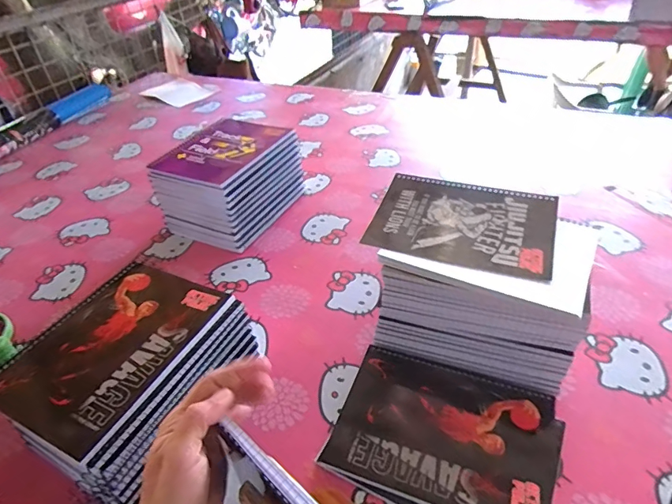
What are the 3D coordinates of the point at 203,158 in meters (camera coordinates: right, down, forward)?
(-0.208, -0.146, 0.703)

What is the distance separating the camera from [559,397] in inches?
18.55

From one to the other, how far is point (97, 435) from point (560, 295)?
1.394ft

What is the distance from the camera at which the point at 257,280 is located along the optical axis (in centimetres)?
64.6

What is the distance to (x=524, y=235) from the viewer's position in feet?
1.635

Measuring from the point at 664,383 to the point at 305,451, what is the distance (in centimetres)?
37.6

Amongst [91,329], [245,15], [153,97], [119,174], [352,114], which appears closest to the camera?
[91,329]

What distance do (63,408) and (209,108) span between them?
98.5cm

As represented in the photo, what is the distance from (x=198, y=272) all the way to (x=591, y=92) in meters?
2.224

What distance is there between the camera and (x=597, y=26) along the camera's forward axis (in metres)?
1.683

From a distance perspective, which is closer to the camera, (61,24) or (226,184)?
(226,184)

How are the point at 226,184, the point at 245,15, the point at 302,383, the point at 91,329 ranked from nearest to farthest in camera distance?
the point at 91,329
the point at 302,383
the point at 226,184
the point at 245,15

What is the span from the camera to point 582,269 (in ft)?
1.491

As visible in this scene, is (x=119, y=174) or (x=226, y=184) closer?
(x=226, y=184)

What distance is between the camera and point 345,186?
84.0 centimetres

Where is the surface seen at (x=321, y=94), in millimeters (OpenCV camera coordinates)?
(-39, -423, 1218)

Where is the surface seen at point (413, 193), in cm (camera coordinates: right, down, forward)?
(9.6, -7.2, 57.0)

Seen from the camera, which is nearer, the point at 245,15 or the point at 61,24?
the point at 61,24

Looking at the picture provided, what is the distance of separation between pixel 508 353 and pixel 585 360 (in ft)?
0.330

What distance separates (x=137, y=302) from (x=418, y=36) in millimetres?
1926

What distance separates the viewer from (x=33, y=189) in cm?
90.3

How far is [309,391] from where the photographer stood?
500mm

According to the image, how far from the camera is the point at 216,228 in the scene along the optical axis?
0.697 m
